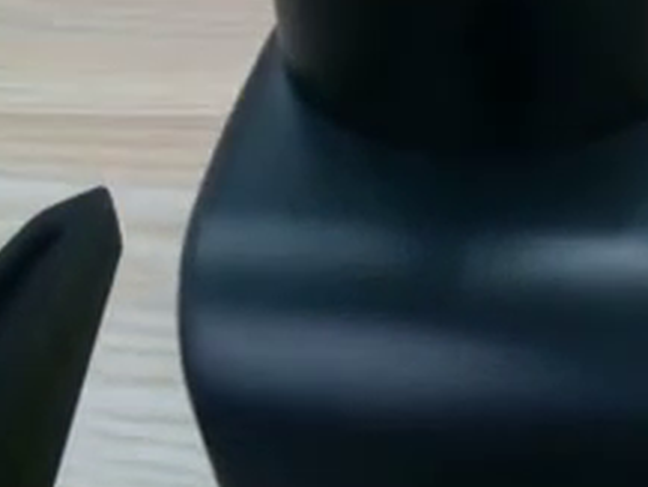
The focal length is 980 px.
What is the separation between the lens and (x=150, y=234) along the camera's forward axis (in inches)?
9.10

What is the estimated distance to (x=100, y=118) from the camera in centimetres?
27.0

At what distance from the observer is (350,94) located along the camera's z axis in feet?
0.227

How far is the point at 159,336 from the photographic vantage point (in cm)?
20.6

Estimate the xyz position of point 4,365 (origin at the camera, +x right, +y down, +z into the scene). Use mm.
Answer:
(-29, 11, 95)

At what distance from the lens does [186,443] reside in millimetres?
184

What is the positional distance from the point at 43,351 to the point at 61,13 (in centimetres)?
23.9

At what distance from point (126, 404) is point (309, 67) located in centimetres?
13.5

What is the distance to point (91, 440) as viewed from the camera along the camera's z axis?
0.189 m

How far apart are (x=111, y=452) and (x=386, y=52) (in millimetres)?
138

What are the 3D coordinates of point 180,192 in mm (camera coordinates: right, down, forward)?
(-34, -12, 241)

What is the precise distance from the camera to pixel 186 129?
0.854 feet

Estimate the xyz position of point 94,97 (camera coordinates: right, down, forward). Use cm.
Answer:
(-6.2, -4.0, 27.8)

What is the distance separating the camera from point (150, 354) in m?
0.203

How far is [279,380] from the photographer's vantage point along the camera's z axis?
2.47 inches
